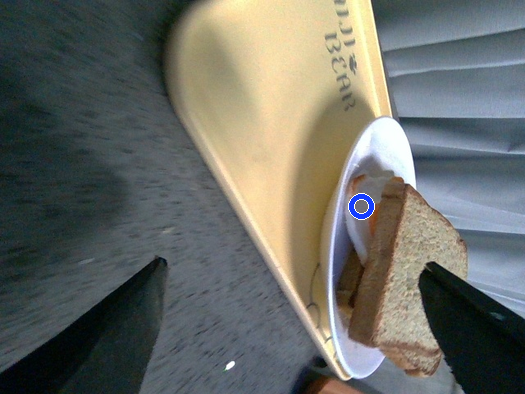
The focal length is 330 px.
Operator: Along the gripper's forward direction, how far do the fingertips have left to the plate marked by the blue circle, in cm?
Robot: Still 14 centimetres.
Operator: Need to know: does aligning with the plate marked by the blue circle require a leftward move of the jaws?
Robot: nope
